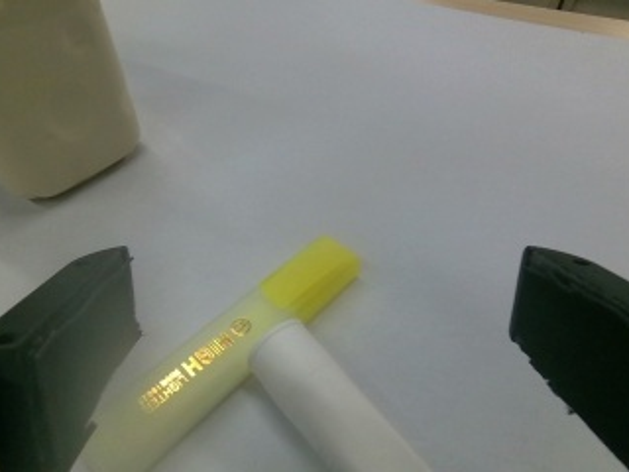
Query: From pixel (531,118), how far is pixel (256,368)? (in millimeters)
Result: About 231mm
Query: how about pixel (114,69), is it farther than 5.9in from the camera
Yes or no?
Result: Yes
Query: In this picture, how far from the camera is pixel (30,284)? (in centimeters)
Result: About 18.5cm
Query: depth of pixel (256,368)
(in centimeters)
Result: About 14.3cm
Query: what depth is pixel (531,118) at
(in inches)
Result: About 10.7in
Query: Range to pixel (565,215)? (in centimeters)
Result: About 21.4cm
